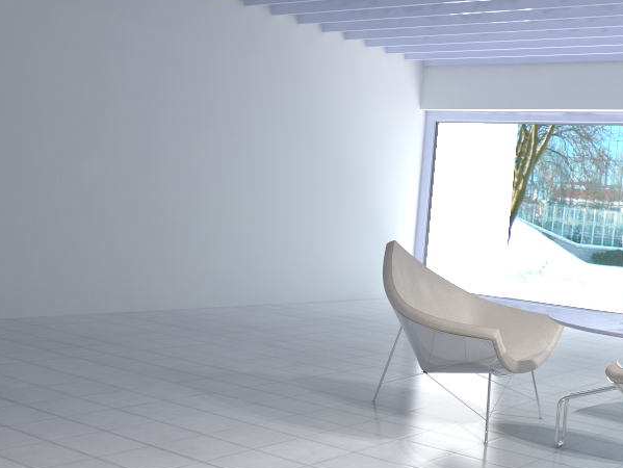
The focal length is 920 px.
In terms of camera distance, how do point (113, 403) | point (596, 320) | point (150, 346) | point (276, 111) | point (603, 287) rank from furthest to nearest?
point (603, 287) → point (276, 111) → point (150, 346) → point (113, 403) → point (596, 320)

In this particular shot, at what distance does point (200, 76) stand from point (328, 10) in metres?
1.17

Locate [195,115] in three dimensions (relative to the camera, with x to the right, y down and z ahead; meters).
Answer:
(-0.90, -0.91, 7.18)

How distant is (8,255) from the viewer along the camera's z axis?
5.99m

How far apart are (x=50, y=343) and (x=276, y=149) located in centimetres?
331

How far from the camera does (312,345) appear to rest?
5.86 meters

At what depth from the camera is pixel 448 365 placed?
12.5 ft

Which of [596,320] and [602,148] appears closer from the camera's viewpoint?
[596,320]

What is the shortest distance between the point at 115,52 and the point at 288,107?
6.36 ft

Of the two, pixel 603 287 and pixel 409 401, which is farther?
pixel 603 287

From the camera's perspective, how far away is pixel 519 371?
3.79m

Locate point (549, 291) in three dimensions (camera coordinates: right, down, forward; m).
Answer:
(2.78, 0.67, 10.68)

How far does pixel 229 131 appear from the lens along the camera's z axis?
7.50 m

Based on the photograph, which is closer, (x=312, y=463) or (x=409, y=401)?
(x=312, y=463)

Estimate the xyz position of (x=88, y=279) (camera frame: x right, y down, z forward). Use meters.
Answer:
(-1.56, 0.32, 6.51)

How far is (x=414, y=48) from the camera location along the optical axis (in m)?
8.96

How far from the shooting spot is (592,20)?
715cm

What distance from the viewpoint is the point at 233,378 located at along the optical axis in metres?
4.60

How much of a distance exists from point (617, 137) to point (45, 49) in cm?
663

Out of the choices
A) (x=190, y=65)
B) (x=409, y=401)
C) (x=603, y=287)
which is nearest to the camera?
(x=409, y=401)

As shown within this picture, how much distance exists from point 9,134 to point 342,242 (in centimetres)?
375

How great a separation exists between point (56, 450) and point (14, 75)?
3.46m

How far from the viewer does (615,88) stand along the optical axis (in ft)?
27.8
